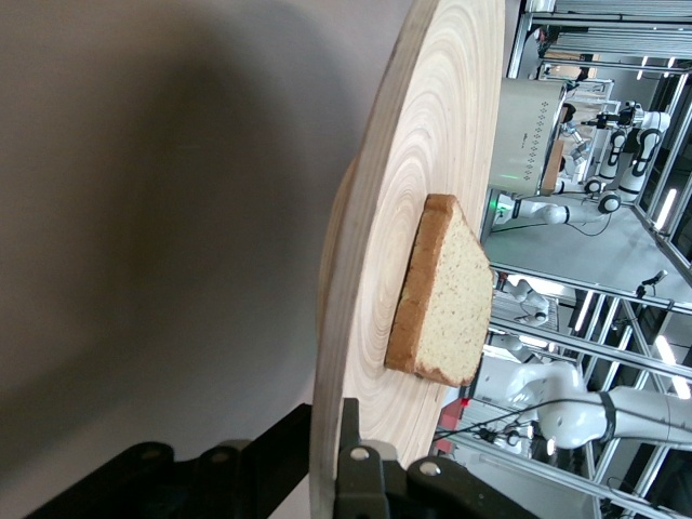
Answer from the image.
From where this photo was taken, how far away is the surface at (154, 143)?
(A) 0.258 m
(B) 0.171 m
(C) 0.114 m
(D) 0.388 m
(B)
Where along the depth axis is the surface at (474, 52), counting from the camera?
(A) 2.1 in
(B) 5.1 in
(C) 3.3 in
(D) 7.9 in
(D)
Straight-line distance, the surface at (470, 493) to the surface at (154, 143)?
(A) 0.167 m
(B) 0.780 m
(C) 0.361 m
(A)
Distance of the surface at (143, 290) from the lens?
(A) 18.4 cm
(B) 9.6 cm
(A)
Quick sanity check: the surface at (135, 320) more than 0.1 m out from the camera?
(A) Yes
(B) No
(A)
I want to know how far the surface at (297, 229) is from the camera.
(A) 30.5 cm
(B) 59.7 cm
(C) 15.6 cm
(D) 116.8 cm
(A)
